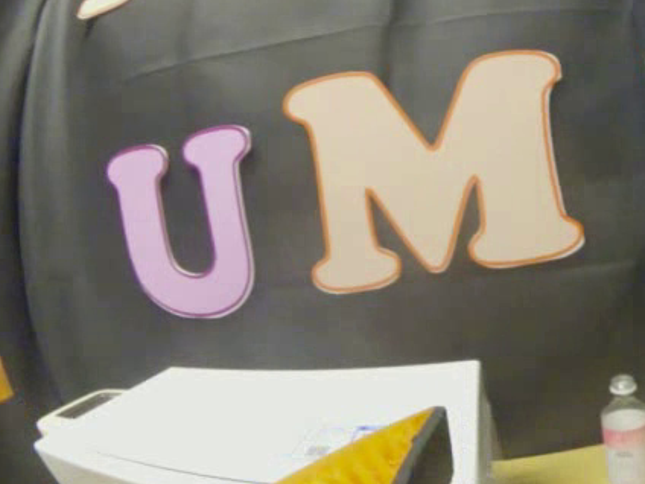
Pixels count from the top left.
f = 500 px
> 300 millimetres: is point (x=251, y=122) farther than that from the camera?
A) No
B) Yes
B
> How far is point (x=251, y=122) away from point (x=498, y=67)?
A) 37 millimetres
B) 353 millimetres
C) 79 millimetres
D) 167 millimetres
B
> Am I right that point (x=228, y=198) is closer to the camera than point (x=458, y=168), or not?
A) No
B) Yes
A
